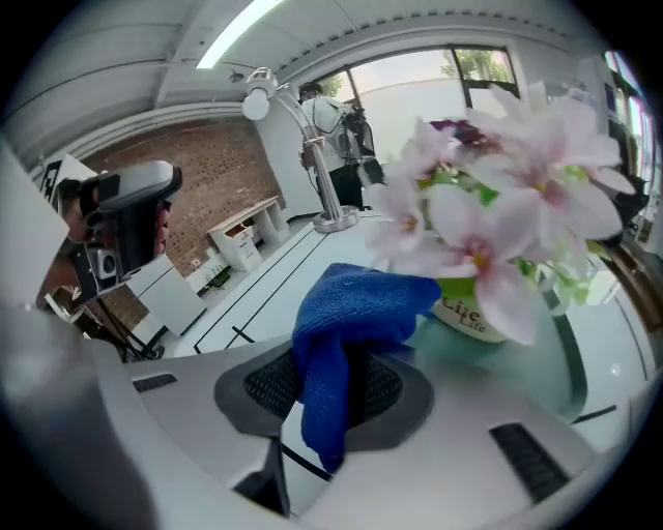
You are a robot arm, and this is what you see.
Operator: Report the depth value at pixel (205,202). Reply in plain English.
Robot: Around 2.02 meters.
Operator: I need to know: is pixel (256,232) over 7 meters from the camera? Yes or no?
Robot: No.
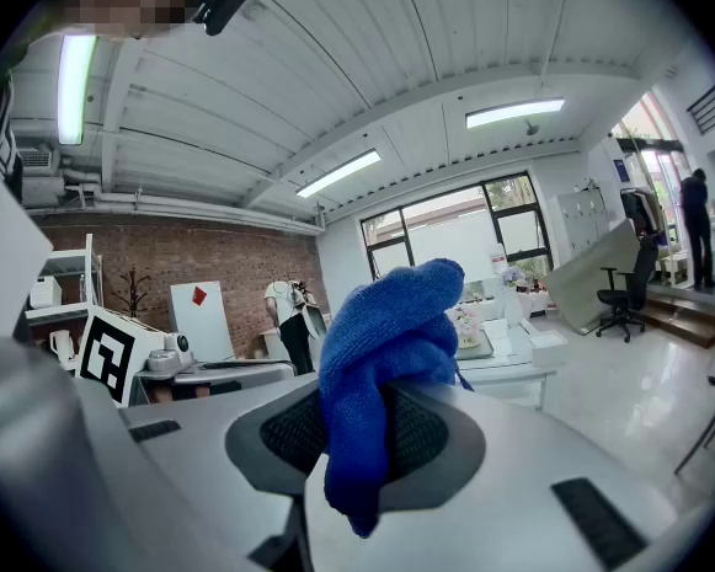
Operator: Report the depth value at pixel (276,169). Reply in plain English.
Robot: Around 2.16 meters.
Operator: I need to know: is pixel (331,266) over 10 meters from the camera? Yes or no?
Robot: No.
